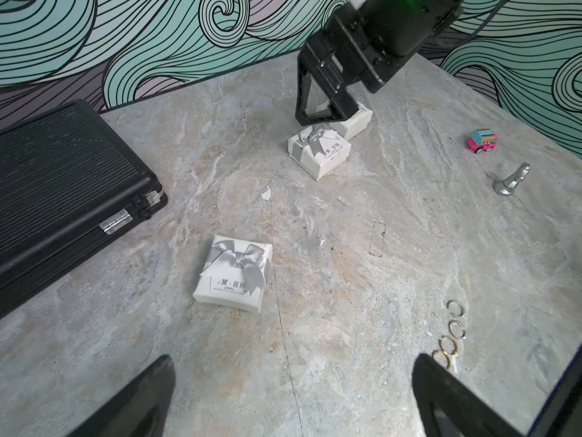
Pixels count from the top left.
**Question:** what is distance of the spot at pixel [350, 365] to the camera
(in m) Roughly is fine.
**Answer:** About 0.27 m.

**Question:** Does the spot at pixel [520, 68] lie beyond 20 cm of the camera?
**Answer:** Yes.

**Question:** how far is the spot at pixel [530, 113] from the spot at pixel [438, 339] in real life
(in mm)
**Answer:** About 573 mm.

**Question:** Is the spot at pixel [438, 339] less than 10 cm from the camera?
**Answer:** No.

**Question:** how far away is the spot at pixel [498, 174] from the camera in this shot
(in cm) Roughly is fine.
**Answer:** About 44 cm.

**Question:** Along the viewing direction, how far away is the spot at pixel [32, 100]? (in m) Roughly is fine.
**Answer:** About 0.42 m.

